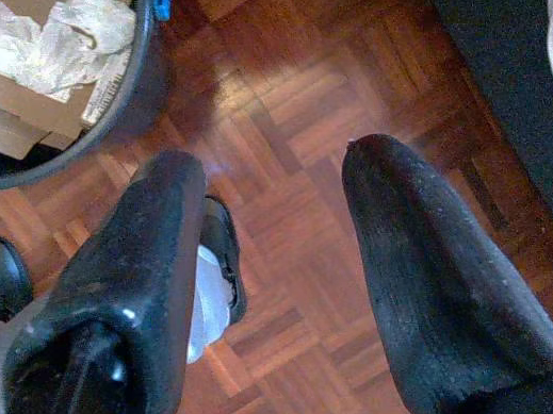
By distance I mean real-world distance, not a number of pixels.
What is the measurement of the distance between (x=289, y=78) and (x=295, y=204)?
0.188m

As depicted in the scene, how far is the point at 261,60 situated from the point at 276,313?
0.384m

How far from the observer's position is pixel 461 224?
0.065m

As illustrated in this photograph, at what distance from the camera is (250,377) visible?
2.222 ft

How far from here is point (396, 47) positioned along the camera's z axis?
62.5cm

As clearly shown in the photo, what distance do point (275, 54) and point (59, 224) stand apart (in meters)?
0.413

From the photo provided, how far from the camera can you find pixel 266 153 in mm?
641

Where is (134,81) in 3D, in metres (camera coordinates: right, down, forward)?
(-0.119, -0.105, 0.354)

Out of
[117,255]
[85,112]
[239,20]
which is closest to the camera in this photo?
[117,255]

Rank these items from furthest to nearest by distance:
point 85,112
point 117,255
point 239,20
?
point 239,20
point 85,112
point 117,255

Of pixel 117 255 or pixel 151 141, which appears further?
pixel 151 141

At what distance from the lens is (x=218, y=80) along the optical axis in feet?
2.059

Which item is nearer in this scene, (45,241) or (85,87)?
(85,87)

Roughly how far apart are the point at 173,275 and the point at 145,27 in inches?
13.58

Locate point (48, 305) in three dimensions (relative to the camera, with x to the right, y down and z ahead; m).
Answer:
(-0.032, 0.014, 0.059)

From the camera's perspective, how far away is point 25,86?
47.6 cm

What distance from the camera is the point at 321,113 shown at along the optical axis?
0.636 meters

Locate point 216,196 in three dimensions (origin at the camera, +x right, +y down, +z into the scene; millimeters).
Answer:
(-92, -15, 647)

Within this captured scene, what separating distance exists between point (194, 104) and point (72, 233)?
270 mm

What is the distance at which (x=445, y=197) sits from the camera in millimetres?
69

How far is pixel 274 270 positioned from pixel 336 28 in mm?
372

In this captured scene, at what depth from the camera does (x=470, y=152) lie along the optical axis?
0.650 meters

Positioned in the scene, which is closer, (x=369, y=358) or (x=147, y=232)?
(x=147, y=232)
